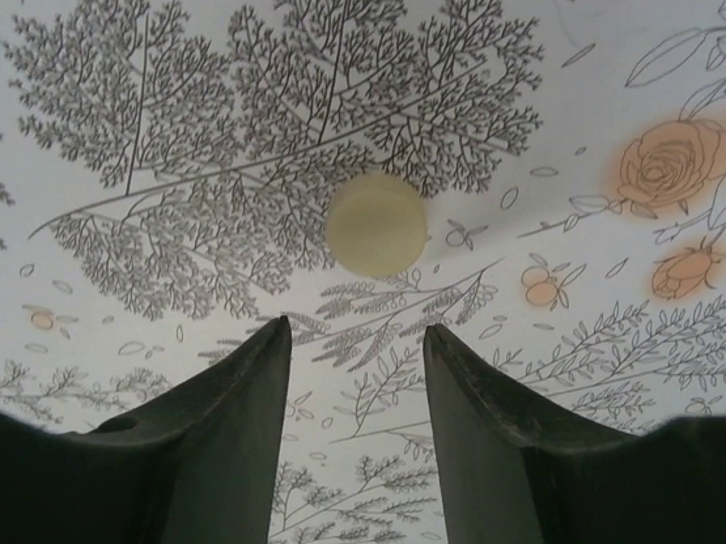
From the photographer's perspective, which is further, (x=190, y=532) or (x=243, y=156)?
(x=243, y=156)

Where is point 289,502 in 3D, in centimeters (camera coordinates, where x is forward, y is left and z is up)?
(23.6, 3.4, -10.6)

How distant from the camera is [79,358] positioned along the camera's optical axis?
0.193 m

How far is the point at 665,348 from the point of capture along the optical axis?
0.598 feet

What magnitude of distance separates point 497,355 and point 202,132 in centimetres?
12.4

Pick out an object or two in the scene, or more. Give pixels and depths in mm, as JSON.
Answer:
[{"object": "pale yellow cap", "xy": [376, 224], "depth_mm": 147}]

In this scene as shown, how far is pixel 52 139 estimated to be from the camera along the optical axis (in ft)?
0.485

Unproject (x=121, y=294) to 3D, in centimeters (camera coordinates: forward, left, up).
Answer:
(17.6, 8.3, -0.8)

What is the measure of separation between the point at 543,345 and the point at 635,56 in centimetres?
9.7

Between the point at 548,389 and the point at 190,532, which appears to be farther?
the point at 548,389

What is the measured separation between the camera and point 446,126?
0.468ft

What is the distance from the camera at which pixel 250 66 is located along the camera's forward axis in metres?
0.136

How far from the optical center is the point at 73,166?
5.98 inches

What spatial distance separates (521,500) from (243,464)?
5.1 cm

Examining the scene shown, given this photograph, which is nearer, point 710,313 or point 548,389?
point 710,313

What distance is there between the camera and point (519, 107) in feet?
0.458

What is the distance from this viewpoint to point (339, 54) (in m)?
0.133
